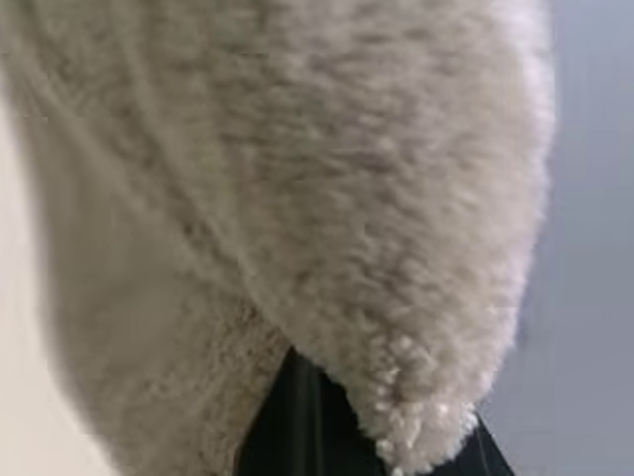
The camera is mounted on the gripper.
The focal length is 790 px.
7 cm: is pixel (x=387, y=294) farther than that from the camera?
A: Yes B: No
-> A
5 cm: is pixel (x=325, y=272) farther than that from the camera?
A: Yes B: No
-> A
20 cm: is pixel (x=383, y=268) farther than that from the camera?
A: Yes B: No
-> B
